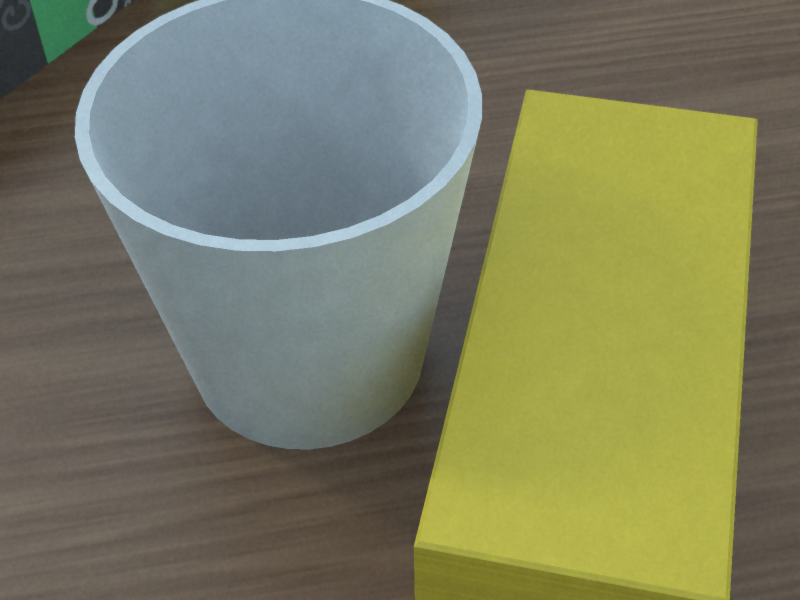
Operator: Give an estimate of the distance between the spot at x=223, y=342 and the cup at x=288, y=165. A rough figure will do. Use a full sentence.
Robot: In the real scene, the spot at x=223, y=342 and the cup at x=288, y=165 are separated by 7 centimeters, point to point.
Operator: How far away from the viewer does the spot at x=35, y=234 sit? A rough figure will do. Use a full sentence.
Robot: The camera sees the spot at x=35, y=234 at a depth of 37 centimeters.
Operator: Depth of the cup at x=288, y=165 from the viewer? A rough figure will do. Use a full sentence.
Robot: Measured from the camera, the cup at x=288, y=165 is 33 centimeters away.
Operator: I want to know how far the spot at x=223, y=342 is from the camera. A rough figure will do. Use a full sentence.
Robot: The spot at x=223, y=342 appears at a camera distance of 28 centimeters.
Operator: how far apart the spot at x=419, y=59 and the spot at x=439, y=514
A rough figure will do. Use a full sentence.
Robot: A string stretched from the spot at x=419, y=59 to the spot at x=439, y=514 would measure 11 centimeters.
